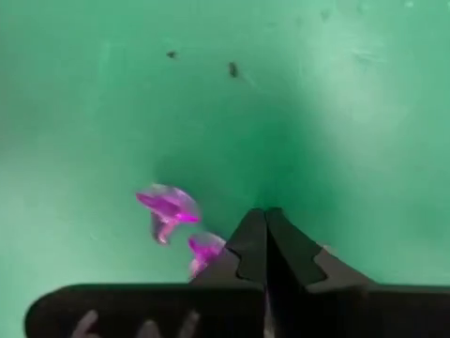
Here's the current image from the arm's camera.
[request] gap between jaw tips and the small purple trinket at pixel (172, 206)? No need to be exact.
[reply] 0.03m.
